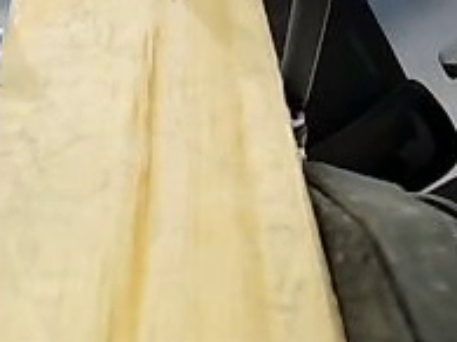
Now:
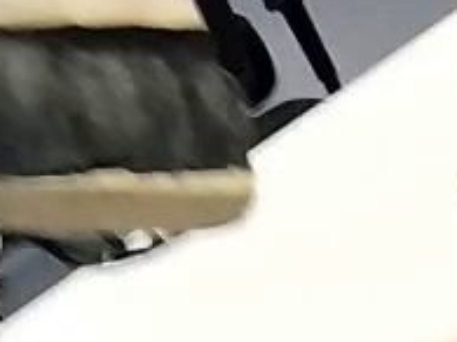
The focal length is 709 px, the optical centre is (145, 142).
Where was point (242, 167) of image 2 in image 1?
moved
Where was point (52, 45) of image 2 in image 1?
moved
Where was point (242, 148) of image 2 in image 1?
moved
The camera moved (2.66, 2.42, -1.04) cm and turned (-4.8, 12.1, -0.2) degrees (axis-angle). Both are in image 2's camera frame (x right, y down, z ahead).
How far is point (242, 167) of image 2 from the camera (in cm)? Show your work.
Match in image 1: it moved, so can't triangulate
Estimated depth ≈ 12.2 cm
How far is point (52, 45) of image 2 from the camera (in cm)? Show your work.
Match in image 1: it moved, so can't triangulate
Estimated depth ≈ 12.3 cm
